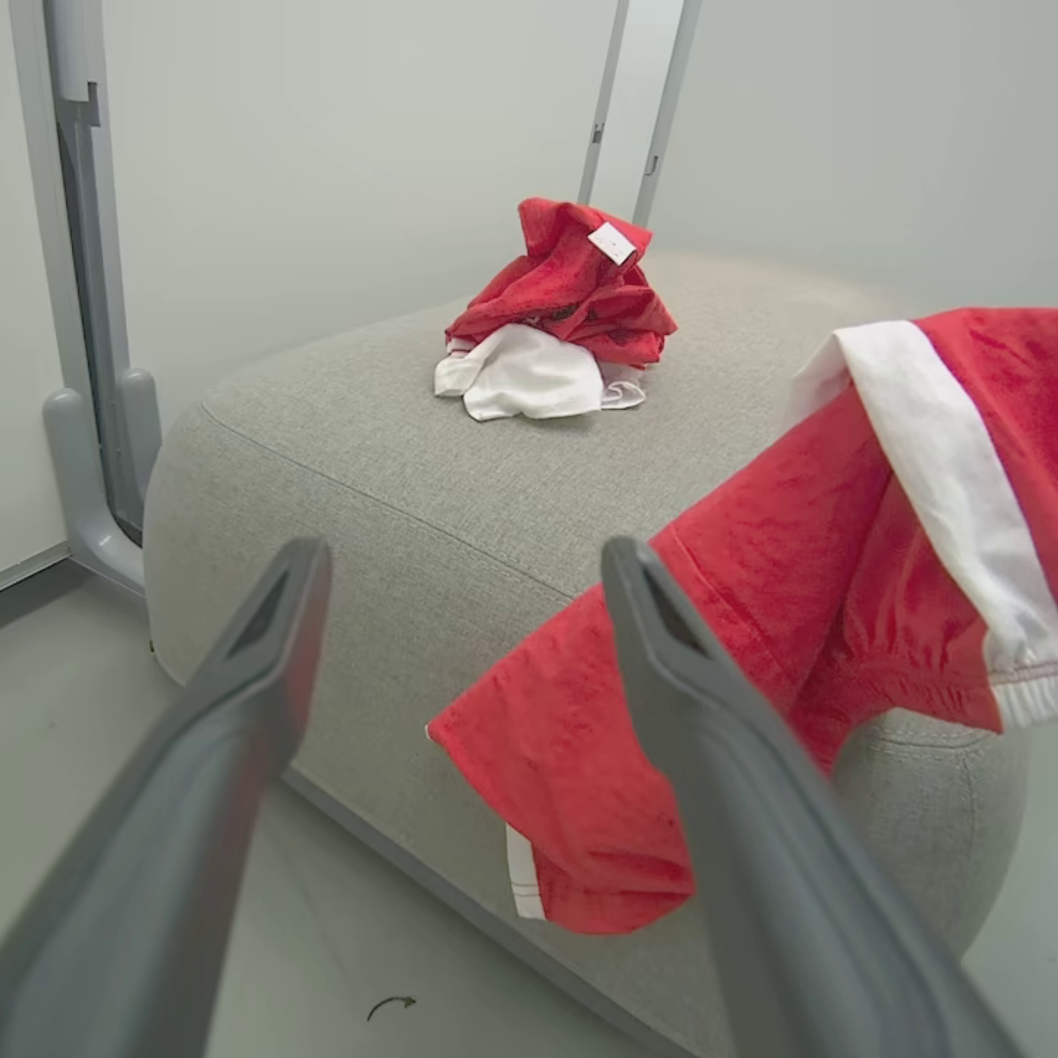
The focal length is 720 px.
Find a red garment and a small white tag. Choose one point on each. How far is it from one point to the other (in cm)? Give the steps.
Red garment: at (566, 291), depth: about 44.2 cm
Small white tag: at (604, 237), depth: about 42.7 cm
Offset across the image: about 3.6 cm
Depth offset = 44.2 - 42.7 = 1.5 cm
Total distance = sqrt(offset across the image^2 + depth offset^2) = sqrt(3.6^2 + 1.5^2) = 3.9 cm
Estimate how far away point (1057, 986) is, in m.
0.55
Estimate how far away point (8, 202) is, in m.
0.56
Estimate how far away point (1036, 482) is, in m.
0.19
